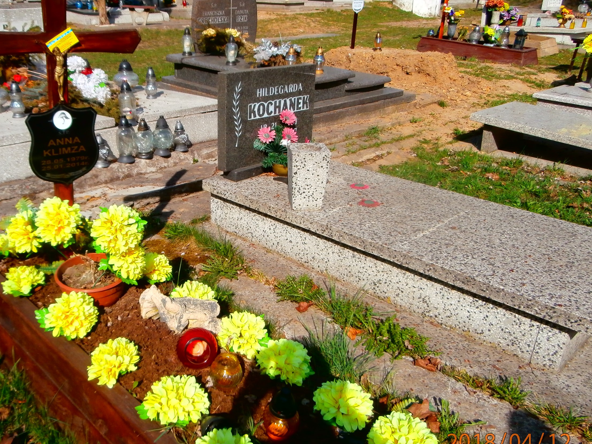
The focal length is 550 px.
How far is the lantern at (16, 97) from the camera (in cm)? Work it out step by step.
Edge pixels: (11, 81), (20, 117)
True size: about 26.1 cm
Size in pixels = sqrt((20 - 11)^2 + (117 - 81)^2) = 37 px
Depth = focal length * true size / size in pixels = 550 * 26.1 / 37 = 388.0 cm
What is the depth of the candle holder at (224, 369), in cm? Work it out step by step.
Edge pixels: (226, 352), (226, 391)
True size: about 10.3 cm
Size in pixels = 391 - 352 = 39 px
Depth = focal length * true size / size in pixels = 550 * 10.3 / 39 = 145.3 cm
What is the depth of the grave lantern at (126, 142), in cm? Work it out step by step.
Edge pixels: (124, 115), (127, 163)
True size: about 30.4 cm
Size in pixels = sqrt((127 - 124)^2 + (163 - 115)^2) = 48 px
Depth = focal length * true size / size in pixels = 550 * 30.4 / 48 = 348.3 cm
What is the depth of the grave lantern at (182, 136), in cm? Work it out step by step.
Edge pixels: (179, 120), (184, 152)
True size: about 23.6 cm
Size in pixels = sqrt((184 - 179)^2 + (152 - 120)^2) = 32 px
Depth = focal length * true size / size in pixels = 550 * 23.6 / 32 = 405.6 cm
